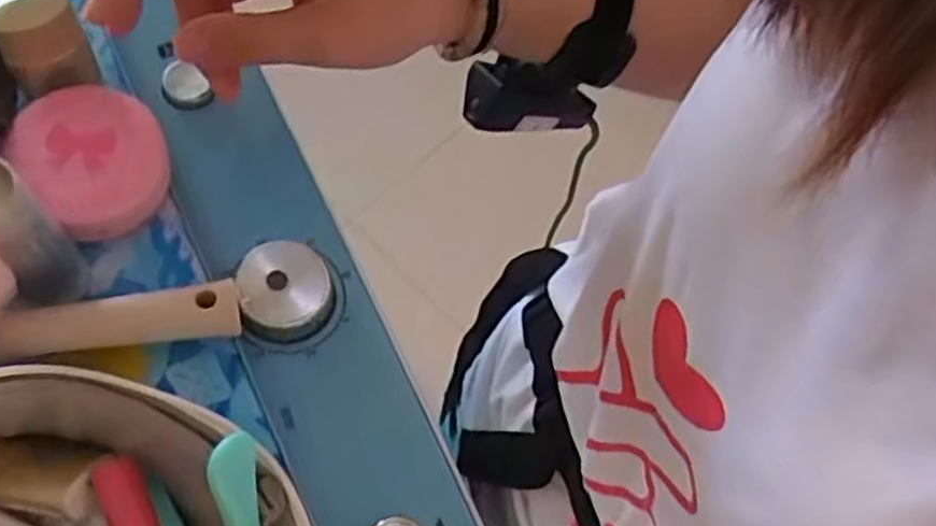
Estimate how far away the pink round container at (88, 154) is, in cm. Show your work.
Endpoints: (6, 157), (170, 157)
Physical span ~ 7.6 cm
Span in pixels = 170 - 6 = 164 px
Focal length ~ 830 px
Distance from the camera = focal length * physical span / span in pixels = 830 * 7.6 / 164 = 38.5 cm
